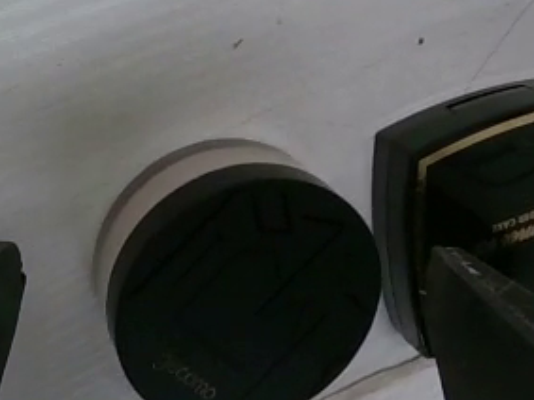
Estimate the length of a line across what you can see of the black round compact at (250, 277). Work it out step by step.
True span ≈ 6.0 cm
Edges: (108, 316), (374, 244)
Span in pixels = √((374 - 108)² + (316 - 244)²) = 276 px
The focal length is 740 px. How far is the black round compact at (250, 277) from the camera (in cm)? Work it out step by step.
Distance from the camera = focal length · true span / span in pixels = 740 · 6.0 / 276 = 16.1 cm
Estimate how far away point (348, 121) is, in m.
0.184
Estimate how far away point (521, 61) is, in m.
0.196
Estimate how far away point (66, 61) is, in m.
0.155
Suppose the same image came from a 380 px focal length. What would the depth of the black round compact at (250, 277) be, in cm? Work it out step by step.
Distance from the camera = focal length · true span / span in pixels = 380 · 6.0 / 276 = 8.3 cm
